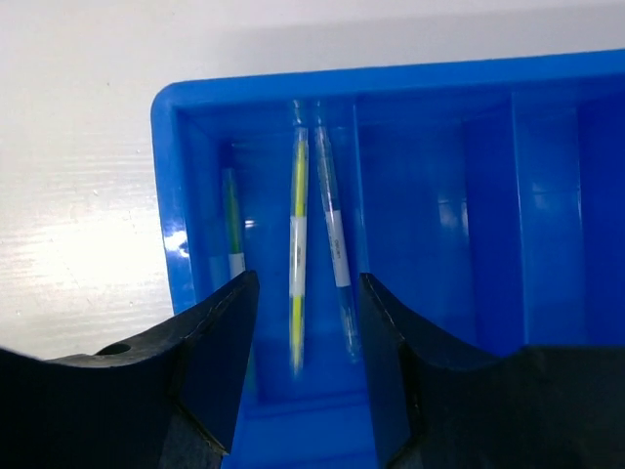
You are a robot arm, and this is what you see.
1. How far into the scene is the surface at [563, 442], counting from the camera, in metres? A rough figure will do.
Looks like 0.03 m.
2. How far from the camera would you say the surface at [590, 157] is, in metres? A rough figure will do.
Roughly 0.25 m.
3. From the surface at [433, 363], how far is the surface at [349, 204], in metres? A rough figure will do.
Around 0.19 m, point to point.
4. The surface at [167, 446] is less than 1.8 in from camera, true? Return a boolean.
False
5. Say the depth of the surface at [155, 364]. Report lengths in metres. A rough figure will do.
Somewhere near 0.06 m.
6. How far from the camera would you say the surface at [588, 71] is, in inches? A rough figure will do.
The camera is 7 in from the surface at [588, 71].
